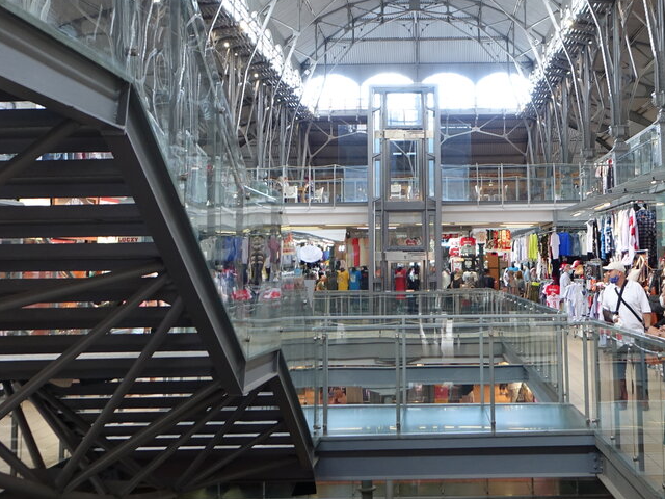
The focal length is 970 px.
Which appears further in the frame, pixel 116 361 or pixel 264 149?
pixel 264 149

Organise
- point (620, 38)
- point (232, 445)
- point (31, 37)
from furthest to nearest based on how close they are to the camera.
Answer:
1. point (620, 38)
2. point (232, 445)
3. point (31, 37)

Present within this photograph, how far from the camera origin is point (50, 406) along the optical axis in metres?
8.47

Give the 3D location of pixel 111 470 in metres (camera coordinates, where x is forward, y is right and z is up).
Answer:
(9.85, -2.10, -2.11)

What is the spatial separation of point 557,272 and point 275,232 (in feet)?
59.3

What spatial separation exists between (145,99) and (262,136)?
30890 mm

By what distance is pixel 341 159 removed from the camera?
50.4m

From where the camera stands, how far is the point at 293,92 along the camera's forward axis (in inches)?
1532

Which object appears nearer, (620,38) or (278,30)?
(620,38)

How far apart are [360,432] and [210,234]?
15.0ft

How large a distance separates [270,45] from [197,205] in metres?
28.6

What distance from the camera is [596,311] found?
15862mm

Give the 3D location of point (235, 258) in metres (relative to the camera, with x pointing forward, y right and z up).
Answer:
(6.42, -0.62, -0.05)

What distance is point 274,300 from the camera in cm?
770

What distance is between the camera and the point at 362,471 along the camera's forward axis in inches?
384

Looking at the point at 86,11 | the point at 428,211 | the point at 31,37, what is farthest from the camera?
the point at 428,211

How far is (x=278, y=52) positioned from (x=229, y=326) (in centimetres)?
3020

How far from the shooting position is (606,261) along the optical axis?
2025cm

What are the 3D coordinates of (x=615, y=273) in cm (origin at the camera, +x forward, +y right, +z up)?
(1425, 422, -37)

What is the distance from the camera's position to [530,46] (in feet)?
136

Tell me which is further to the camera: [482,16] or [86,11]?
[482,16]

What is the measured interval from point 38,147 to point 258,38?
27.3 metres

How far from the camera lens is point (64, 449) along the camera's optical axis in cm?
949
